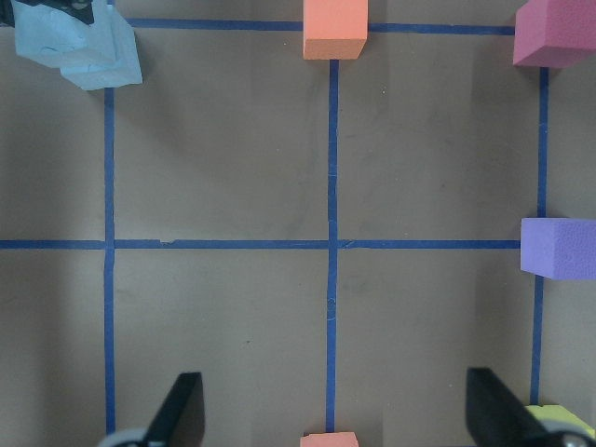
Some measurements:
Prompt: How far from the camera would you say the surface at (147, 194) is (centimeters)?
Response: Approx. 47.0 cm

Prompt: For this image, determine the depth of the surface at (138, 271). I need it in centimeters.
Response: Approx. 47.3 cm

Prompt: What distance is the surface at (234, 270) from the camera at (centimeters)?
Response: Approx. 47.7 cm

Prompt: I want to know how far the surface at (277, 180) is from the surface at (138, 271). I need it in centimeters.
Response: Approx. 18.3 cm

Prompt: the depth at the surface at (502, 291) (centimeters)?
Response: Approx. 49.1 cm

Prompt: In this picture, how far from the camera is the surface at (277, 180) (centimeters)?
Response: Approx. 47.5 cm

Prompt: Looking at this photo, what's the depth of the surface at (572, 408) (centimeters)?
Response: Approx. 50.1 cm

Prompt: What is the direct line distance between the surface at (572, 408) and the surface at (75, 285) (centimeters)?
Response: Approx. 58.5 cm

